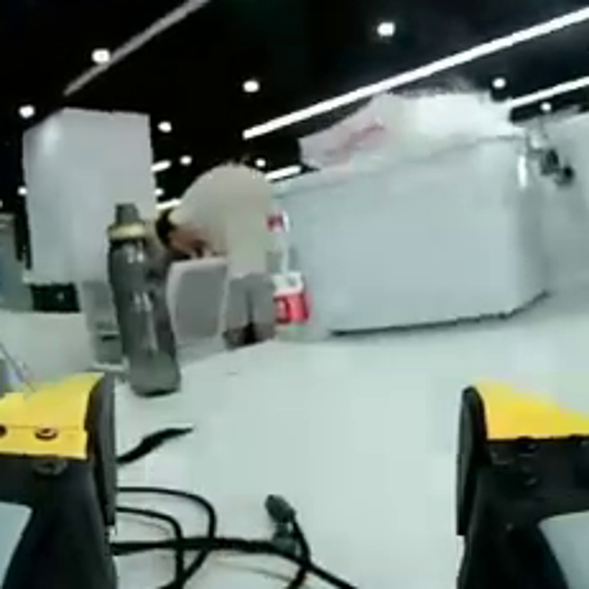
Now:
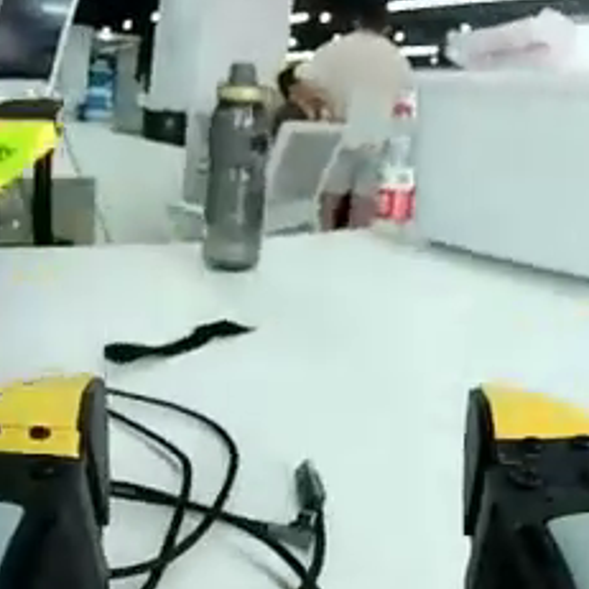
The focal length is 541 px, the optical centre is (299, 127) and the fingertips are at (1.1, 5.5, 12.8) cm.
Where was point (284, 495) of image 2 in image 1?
[261, 522]
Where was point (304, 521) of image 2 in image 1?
[284, 531]
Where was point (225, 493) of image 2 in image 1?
[212, 533]
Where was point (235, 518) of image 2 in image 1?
[226, 541]
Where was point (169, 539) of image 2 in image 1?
[178, 566]
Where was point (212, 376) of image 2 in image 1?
[170, 468]
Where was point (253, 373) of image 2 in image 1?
[206, 458]
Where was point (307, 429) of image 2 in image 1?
[268, 483]
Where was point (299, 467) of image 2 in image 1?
[267, 500]
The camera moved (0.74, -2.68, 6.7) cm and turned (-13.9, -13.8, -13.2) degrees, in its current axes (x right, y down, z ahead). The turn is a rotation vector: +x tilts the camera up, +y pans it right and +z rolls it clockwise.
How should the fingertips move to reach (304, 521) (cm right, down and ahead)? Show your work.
In image 1: (284, 531)
Lens distortion: large, but it mostly cancels out here
Without the rotation = (284, 531) rotated by (13.9, 13.8, 13.2) degrees = (341, 359)
Shift in y = 359 - 521 = -162 px
Pixels from centre = 359 - 127 = 232 px
Depth = (focal length * move down - pixels from centre * move ahead) / shift = (541 * (-2.68) - 232 * 6.7) / (-162) = (-1449.88 - 1554.4) / (-162) = -3004.28 / (-162) = 18.5 cm
Right of the camera: about 0.2 cm
Down from the camera: about 16.8 cm
From the fingertips = (right, down, depth) - fingertips = (0.2, 16.8, 18.5) - (1.1, 5.5, 12.8) = (-0.9, 11.3, 5.7) cm
Would closing now pinch that exact spot? no
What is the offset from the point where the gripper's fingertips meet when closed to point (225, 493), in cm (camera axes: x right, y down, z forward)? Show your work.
In image 1: (212, 533)
Lens distortion: too large to triangulate
Depth by eye: about 20.4 cm
Right of the camera: about -3.4 cm
Down from the camera: about 16.7 cm
From the fingertips = (right, down, depth) - fingertips = (-3.4, 16.7, 20.4) - (1.1, 5.5, 12.8) = (-4.5, 11.2, 7.6) cm
Would closing now pinch that exact spot? no
